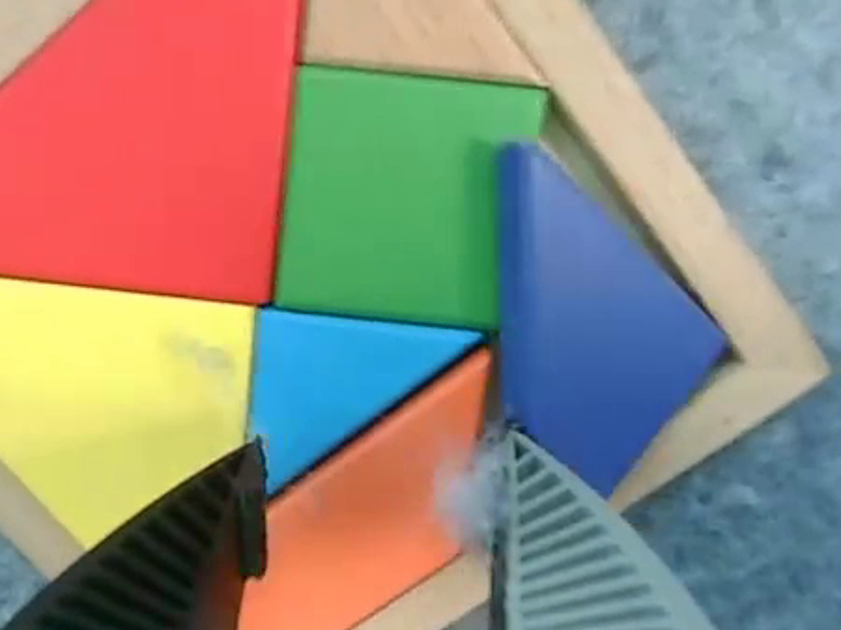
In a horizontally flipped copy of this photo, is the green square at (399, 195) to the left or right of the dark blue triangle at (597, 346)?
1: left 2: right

2

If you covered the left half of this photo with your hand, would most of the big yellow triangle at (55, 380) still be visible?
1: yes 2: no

2

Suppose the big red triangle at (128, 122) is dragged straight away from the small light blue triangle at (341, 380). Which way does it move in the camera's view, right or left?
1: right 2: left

2

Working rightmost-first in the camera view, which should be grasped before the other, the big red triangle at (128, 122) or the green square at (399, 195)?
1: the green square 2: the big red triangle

1

